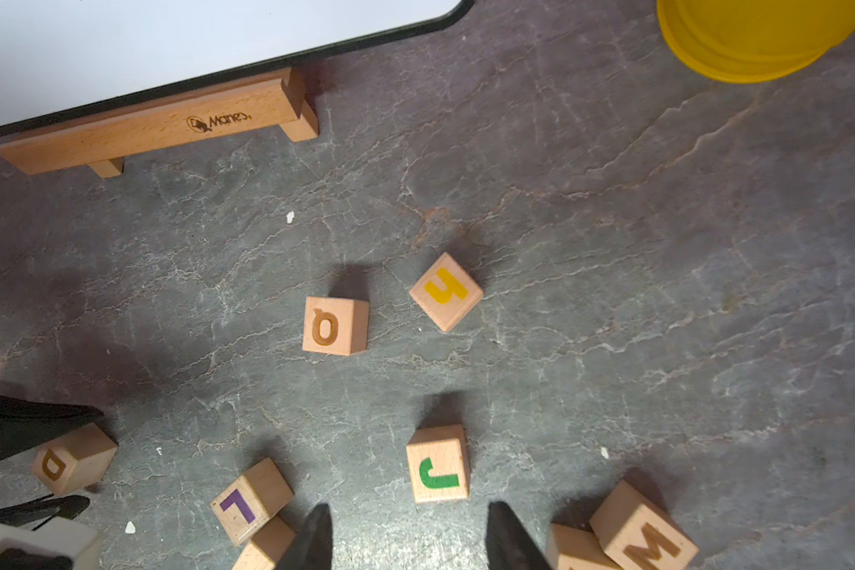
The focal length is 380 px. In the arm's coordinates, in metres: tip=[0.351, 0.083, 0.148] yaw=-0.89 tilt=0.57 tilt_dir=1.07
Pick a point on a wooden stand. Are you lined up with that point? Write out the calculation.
Wooden stand: pixel (158, 124)
Where the gripper would land: (460, 418)
Gap right in the image ~ -0.160 m
Gap up in the image ~ 0.153 m
Image right, in the arm's axes = (cos(yaw), sin(yaw)) = (cos(-0.89), sin(-0.89)) = (0.629, -0.777)
Image up, in the arm's axes = (-sin(yaw), cos(yaw)) = (0.777, 0.629)
Move = gap right * image right + gap up * image up = -0.160 * (0.629, -0.777) + 0.153 * (0.777, 0.629) = (0.018, 0.221) m
Goal = tip + move = (0.351, 0.083) + (0.018, 0.221) = (0.369, 0.304) m
Distance to move = sqrt(0.018**2 + 0.221**2) = 0.222 m
Lined up (within 0.02 m)? 0.222 >= 0.02, so no
